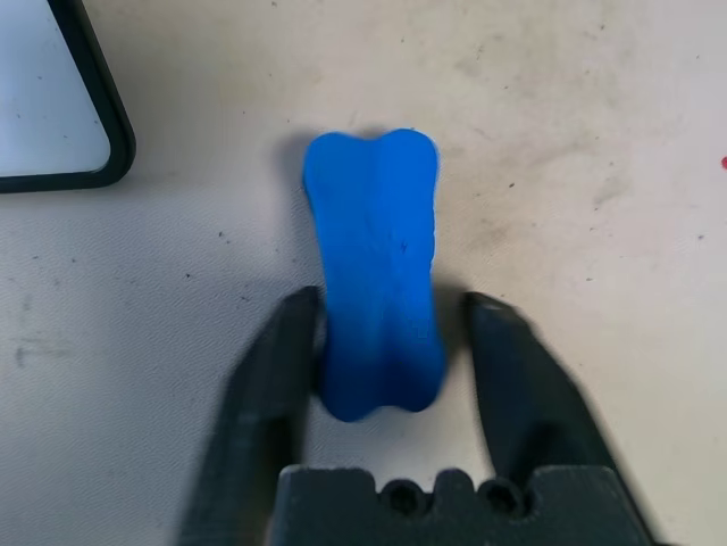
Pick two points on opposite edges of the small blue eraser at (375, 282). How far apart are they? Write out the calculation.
Physical size ≈ 6.9 cm
Endpoints: (368, 139), (382, 406)
Size in the image = sqrt((382 - 368)^2 + (406 - 139)^2) = 267 px
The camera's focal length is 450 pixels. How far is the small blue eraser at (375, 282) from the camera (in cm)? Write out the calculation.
Depth = focal length * physical size / size in the image = 450 * 6.9 / 267 = 11.6 cm
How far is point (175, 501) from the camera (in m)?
0.131
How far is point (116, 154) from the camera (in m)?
0.122
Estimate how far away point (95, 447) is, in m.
0.132
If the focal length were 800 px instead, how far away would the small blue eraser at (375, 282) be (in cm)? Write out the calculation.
Depth = focal length * physical size / size in the image = 800 * 6.9 / 267 = 20.7 cm
